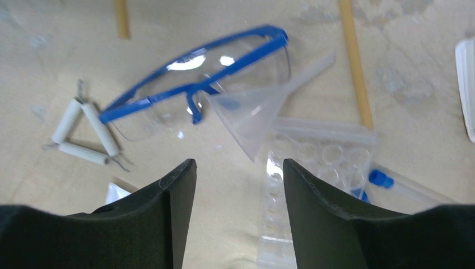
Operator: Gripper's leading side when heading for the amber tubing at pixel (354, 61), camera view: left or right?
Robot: right
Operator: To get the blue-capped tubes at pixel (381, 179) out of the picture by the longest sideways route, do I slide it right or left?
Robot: left
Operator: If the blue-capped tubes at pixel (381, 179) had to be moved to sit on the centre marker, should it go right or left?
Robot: left
